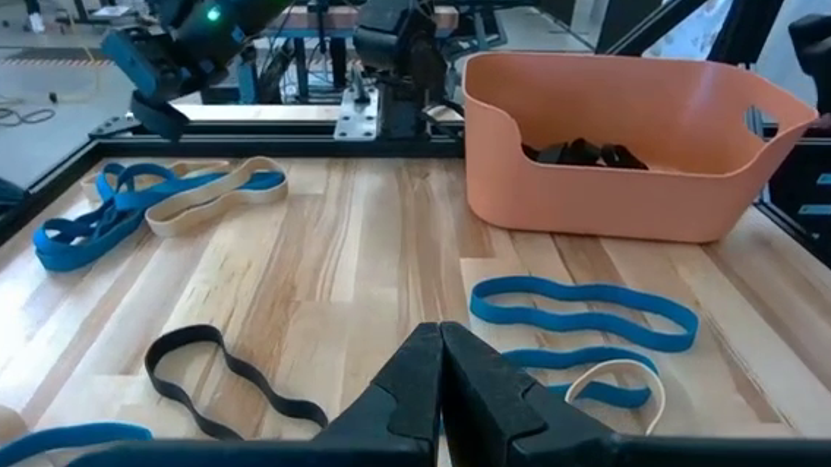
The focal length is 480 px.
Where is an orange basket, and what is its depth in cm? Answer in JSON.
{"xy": [662, 106], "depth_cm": 50.8}
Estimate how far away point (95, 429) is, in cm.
26.2
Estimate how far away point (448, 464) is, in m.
0.256
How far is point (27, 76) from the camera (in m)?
3.813
